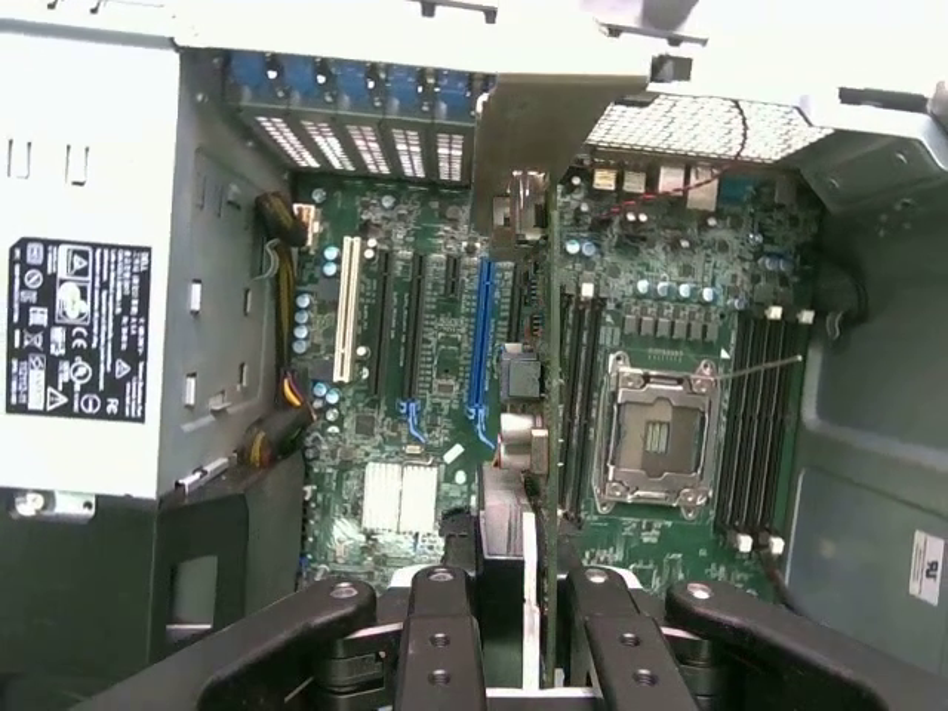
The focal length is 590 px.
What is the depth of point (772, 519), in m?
0.370
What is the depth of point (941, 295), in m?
0.271
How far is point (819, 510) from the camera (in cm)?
34.5
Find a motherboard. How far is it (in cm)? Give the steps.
Pixel: (683, 317)
Edges: (305, 370), (800, 378)
Size in pixels = √((800 − 305)² + (378 − 370)²) = 495 px
Actual size ≈ 31.0 cm
Distance = focal length × actual size / size in pixels = 590 × 31.0 / 495 = 36.9 cm
